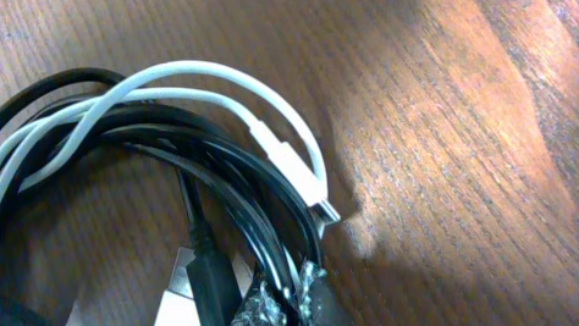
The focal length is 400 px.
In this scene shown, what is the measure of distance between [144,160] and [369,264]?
7.3 centimetres

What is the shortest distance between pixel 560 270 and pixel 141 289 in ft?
0.360

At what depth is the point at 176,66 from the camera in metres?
0.112

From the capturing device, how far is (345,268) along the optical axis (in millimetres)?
104

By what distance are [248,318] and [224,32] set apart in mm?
88

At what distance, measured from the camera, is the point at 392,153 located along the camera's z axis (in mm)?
106

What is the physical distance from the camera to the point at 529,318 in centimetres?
9.4

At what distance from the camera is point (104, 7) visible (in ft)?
0.440

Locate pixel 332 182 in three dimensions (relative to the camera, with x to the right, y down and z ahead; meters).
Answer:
(0.012, 0.005, 0.108)

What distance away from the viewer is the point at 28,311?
0.115 m

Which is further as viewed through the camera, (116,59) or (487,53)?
(116,59)

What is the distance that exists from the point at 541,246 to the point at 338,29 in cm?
7.7

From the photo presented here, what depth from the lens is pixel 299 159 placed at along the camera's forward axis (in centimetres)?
10.6

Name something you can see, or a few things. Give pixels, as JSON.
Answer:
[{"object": "white cable", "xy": [196, 68]}]

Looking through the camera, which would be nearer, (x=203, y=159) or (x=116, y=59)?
(x=203, y=159)

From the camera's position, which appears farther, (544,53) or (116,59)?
(116,59)

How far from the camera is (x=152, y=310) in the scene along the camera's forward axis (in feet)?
0.369

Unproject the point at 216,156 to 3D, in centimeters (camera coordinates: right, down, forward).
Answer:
(-2.0, -0.2, 10.8)
